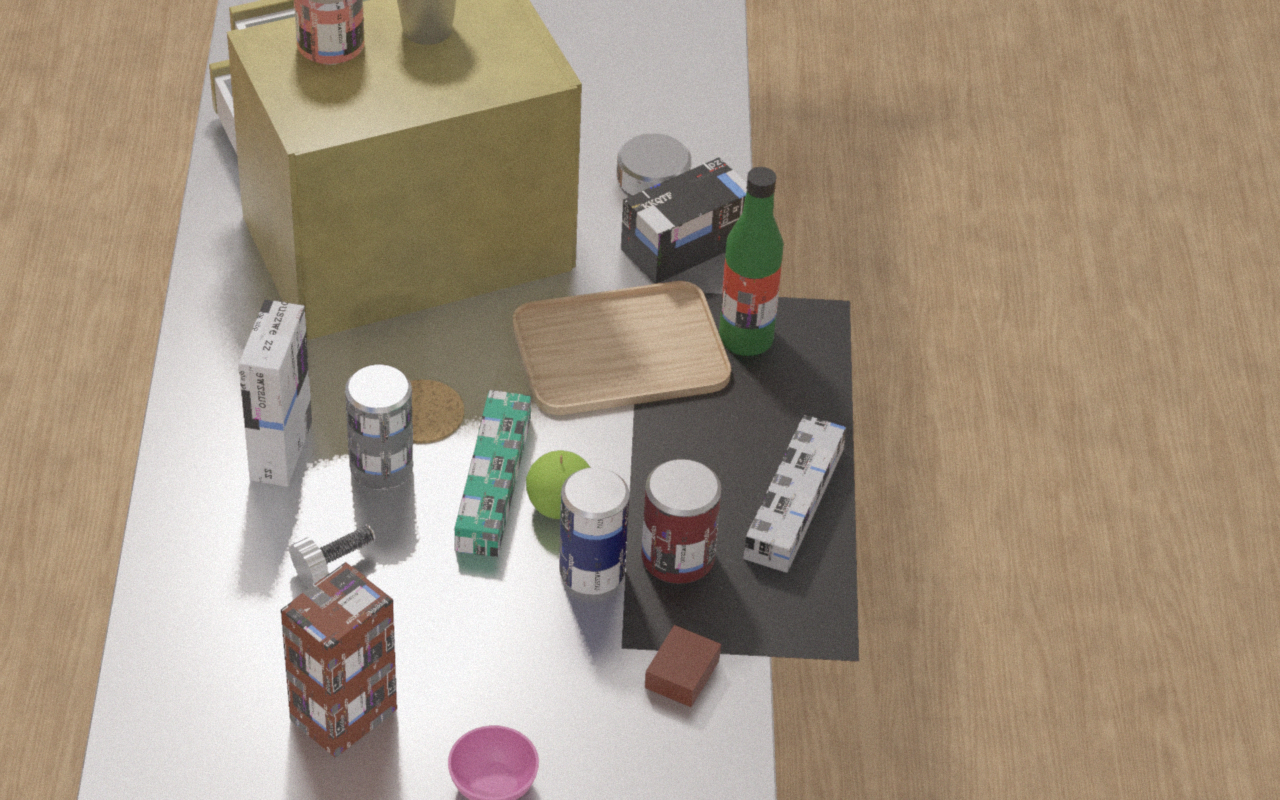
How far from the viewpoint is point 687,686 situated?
2586 mm

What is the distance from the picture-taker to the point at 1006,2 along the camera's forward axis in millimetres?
4502

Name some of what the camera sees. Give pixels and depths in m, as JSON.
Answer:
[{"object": "can", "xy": [379, 427], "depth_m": 2.705}, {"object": "block", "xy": [682, 666], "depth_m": 2.602}]

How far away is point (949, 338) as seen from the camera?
155.48 inches

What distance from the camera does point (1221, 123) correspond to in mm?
4310

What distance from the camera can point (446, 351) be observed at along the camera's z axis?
2.92 meters

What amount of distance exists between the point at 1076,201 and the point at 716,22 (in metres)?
1.03

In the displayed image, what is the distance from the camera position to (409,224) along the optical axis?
286.4cm

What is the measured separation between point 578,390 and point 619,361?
0.06m

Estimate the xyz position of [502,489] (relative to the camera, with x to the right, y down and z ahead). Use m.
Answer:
(-0.138, 0.090, 2.736)

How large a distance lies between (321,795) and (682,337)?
0.70 m

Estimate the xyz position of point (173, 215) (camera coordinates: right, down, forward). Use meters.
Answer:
(-0.696, -0.275, 4.062)

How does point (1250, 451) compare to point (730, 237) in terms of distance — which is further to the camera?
point (1250, 451)

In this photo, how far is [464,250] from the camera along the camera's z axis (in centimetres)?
292.4

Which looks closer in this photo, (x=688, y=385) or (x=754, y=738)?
(x=754, y=738)

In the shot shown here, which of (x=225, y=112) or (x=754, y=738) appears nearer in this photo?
(x=754, y=738)

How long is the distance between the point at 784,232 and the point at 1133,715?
98.4cm

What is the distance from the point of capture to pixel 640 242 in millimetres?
2992
